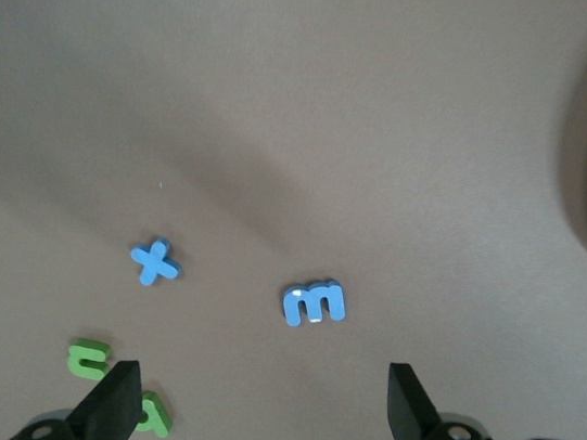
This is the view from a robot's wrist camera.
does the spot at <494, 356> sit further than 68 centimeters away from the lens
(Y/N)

N

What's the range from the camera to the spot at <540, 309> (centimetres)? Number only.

26.3

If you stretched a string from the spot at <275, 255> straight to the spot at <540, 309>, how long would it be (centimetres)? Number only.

17.1

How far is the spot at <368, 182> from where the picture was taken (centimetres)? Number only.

24.4

